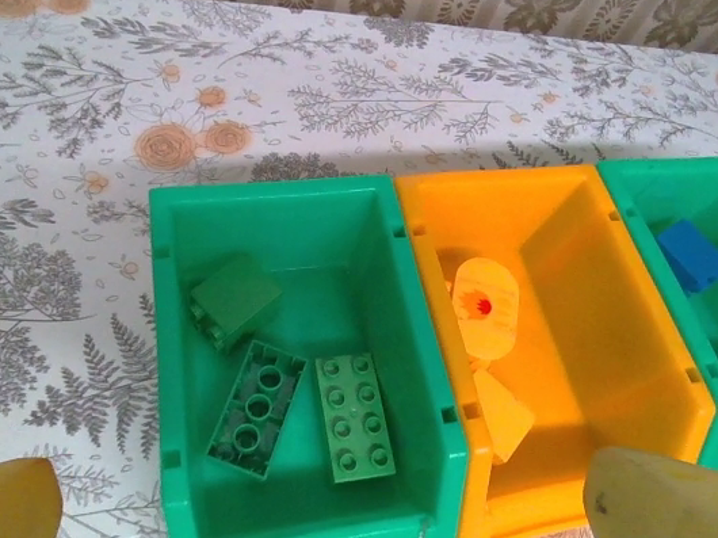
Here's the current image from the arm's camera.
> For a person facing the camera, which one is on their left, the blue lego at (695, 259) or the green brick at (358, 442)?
the blue lego
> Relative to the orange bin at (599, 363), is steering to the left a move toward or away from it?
away from
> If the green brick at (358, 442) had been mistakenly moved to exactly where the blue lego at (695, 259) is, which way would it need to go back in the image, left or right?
left
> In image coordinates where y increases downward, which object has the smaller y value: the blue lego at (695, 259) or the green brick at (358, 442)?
the blue lego
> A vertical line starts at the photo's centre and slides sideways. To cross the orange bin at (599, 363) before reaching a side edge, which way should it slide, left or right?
right
